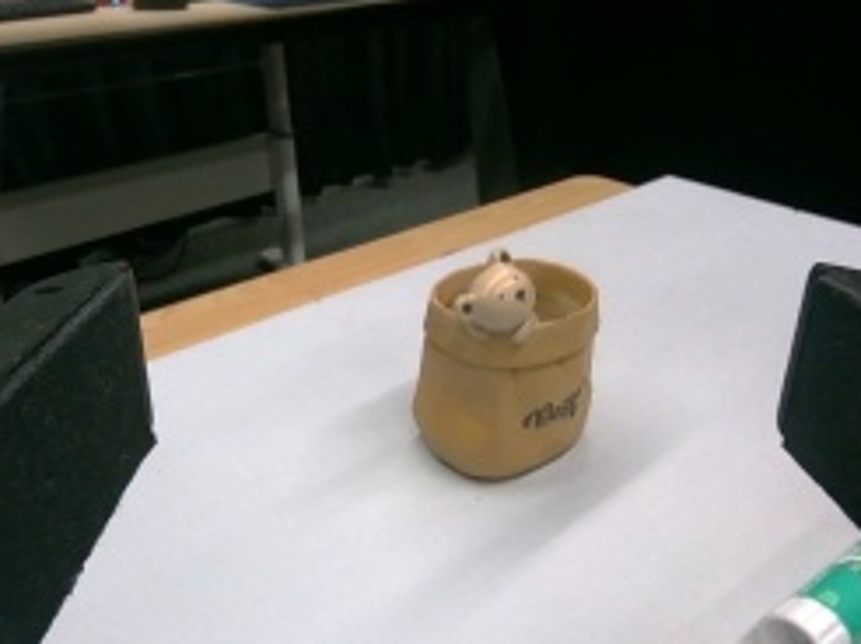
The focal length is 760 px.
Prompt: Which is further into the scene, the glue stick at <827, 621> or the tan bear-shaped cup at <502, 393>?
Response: The tan bear-shaped cup.

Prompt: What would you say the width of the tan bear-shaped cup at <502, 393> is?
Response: Approx. 0.08 metres.

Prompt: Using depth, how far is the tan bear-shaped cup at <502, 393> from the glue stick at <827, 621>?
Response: Approx. 0.14 metres.

